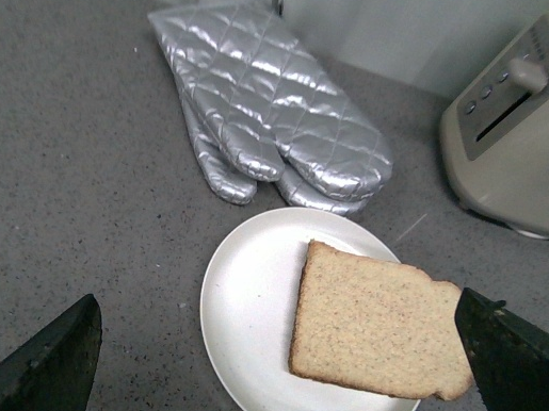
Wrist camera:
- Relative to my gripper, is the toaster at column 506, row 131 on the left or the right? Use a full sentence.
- The toaster at column 506, row 131 is positioned to the gripper's right.
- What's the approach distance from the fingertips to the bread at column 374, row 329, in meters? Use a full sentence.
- Ignoring sideways offset, the bread at column 374, row 329 is ahead of the fingertips along the tool axis by 0.163m.
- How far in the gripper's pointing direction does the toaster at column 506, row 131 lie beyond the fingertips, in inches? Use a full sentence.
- The toaster at column 506, row 131 lies ahead of the gripper tips, along the gripper axis, by 11.4in.
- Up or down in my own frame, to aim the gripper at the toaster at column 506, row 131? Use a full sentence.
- In the end effector's frame, pointing straight at the toaster at column 506, row 131 requires the gripper to move down.
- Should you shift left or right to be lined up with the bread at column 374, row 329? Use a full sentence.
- With the gripper as reference, the bread at column 374, row 329 sits to the right.
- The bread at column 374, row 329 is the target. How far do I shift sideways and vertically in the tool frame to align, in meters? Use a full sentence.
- Aligning the claw with the bread at column 374, row 329 in the end effector's frame takes 0.098m to the right and 0.162m down.
